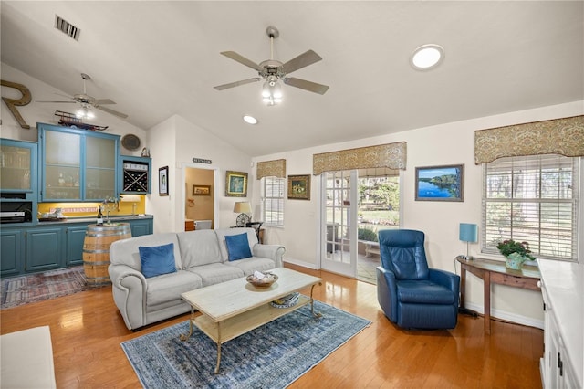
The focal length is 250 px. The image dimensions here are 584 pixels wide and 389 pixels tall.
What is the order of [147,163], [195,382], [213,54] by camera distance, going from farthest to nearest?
[147,163], [213,54], [195,382]

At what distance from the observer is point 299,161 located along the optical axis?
5250mm

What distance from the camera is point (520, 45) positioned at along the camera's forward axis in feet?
7.09

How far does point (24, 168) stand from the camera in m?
4.37

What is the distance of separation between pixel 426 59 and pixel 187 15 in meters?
2.46

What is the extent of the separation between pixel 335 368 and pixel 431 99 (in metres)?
3.05

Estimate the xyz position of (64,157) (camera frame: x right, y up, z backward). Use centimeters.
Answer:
(-432, 70, -475)

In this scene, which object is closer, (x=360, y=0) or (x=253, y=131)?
(x=360, y=0)

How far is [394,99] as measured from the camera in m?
3.14

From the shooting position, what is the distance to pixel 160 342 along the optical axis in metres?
2.41

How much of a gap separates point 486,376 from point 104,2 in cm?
502

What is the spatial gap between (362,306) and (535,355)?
1.64 metres

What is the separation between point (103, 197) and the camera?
17.0 ft

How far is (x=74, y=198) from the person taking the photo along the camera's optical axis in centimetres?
486

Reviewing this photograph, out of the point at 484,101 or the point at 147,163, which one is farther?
the point at 147,163

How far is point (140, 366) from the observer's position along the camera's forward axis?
2082 mm

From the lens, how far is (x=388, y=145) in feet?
12.8

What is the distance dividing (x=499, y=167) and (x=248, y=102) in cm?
352

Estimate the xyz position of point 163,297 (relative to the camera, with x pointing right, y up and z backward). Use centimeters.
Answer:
(-139, -112, -272)

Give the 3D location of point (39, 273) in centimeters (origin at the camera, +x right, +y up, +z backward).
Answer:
(-441, -138, -438)

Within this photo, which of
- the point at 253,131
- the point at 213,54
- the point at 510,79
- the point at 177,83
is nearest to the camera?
the point at 510,79

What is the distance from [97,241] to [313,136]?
3.80 metres

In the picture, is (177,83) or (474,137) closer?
(474,137)
